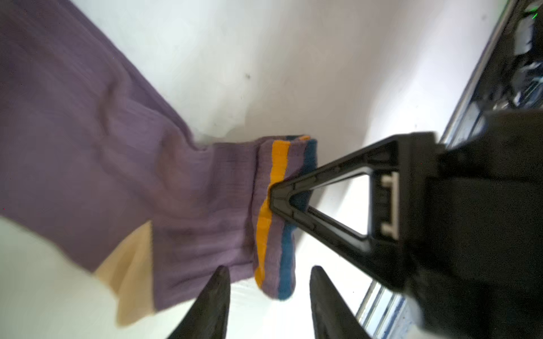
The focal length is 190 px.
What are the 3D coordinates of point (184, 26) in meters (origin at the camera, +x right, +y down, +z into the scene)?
(-0.048, -0.073, 0.103)

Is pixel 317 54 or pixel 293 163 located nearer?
pixel 293 163

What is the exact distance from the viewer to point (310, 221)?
0.109 meters

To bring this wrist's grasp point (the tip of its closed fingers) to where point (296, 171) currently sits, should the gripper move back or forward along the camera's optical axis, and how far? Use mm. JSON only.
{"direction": "forward", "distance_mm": 20}

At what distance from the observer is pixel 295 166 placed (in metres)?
0.114

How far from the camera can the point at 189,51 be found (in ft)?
0.350

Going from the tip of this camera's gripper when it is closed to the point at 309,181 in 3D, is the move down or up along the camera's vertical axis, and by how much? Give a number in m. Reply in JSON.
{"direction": "up", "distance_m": 0.044}

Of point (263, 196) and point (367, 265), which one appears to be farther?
point (263, 196)

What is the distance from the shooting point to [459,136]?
22.7cm

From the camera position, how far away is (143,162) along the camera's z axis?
0.356 feet

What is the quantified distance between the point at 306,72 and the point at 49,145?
5.99 inches

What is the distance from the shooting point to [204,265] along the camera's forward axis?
0.422ft

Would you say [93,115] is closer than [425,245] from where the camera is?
No

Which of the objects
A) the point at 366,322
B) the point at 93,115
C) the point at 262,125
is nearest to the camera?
the point at 93,115

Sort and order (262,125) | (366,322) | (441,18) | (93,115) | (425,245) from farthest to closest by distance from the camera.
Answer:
(366,322) > (441,18) > (262,125) > (93,115) > (425,245)

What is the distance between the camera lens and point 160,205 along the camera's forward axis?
11.7 cm

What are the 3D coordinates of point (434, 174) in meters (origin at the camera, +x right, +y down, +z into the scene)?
(0.065, 0.002, 0.075)

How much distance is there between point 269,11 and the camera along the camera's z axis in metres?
0.119

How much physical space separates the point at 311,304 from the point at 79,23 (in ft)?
0.549

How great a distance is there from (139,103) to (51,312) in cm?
12.0

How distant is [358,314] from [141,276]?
0.756ft

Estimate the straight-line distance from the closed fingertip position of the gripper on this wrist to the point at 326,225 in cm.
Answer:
4.0

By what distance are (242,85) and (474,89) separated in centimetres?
27.8

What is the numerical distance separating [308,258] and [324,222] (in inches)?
3.28

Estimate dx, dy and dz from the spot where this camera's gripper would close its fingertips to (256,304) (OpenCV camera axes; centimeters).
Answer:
(-1.2, 5.6, 6.5)

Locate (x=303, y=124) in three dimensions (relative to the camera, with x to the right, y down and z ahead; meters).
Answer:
(0.025, -0.032, 0.144)

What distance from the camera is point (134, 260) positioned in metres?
0.109
